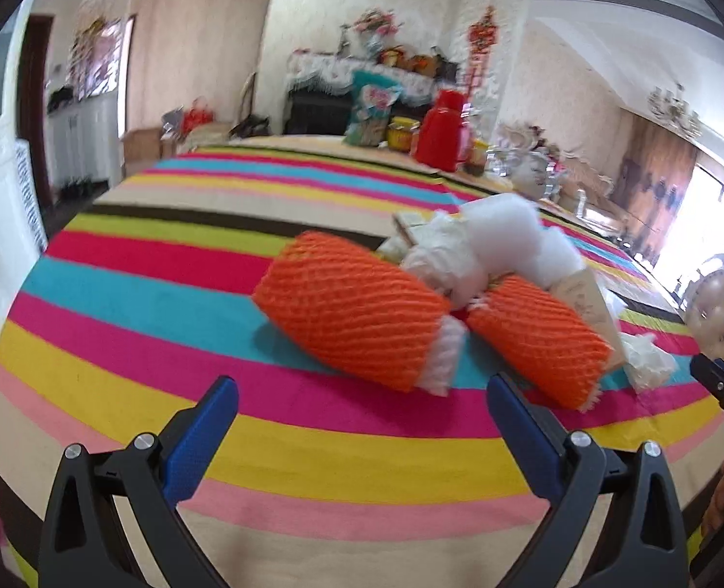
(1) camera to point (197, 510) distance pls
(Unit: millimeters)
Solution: roughly 98 millimeters
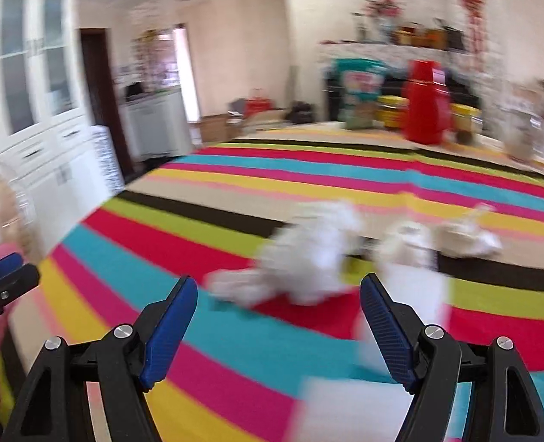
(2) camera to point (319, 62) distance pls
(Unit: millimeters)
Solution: roughly 1999 millimeters
